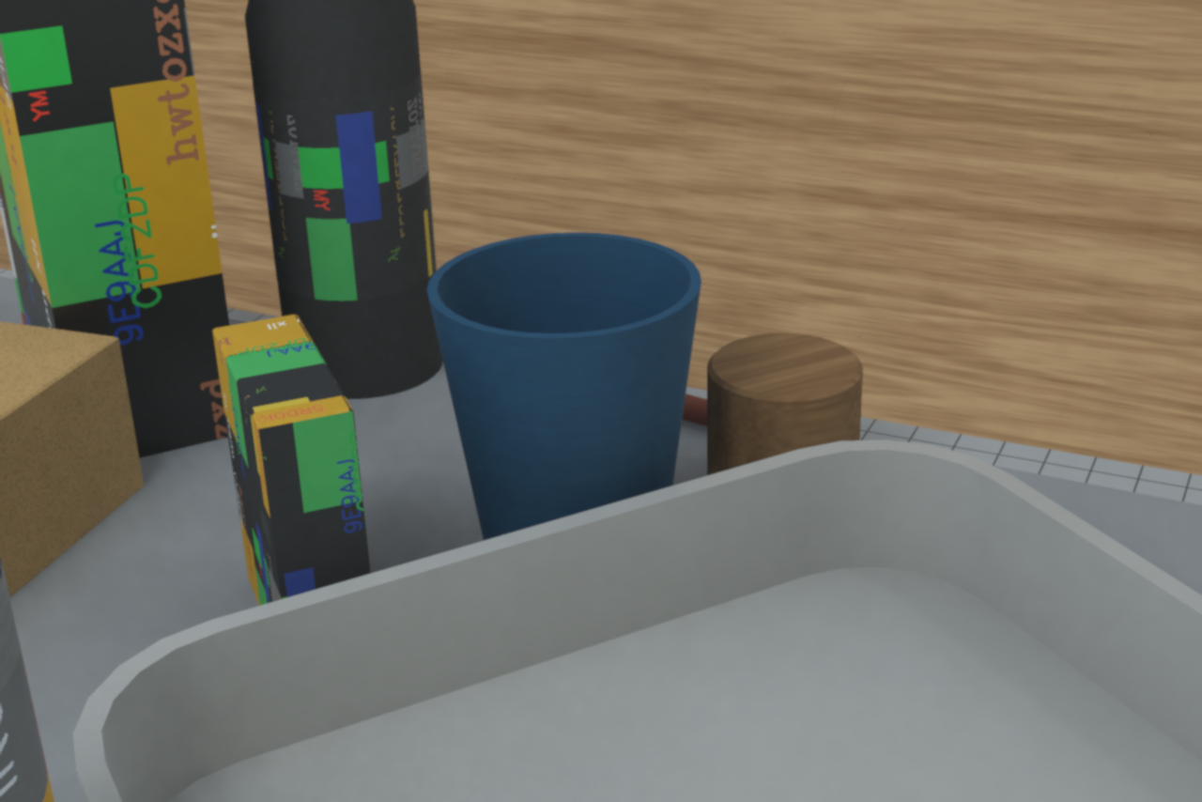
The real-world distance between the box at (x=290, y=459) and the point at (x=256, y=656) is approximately 2 inches.
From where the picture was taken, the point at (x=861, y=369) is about 21 inches away.
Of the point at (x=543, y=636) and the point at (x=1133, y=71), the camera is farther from the point at (x=1133, y=71).
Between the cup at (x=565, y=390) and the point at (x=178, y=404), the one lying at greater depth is the point at (x=178, y=404).
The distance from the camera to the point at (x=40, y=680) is 19 inches.
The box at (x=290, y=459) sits 17 inches from the camera.
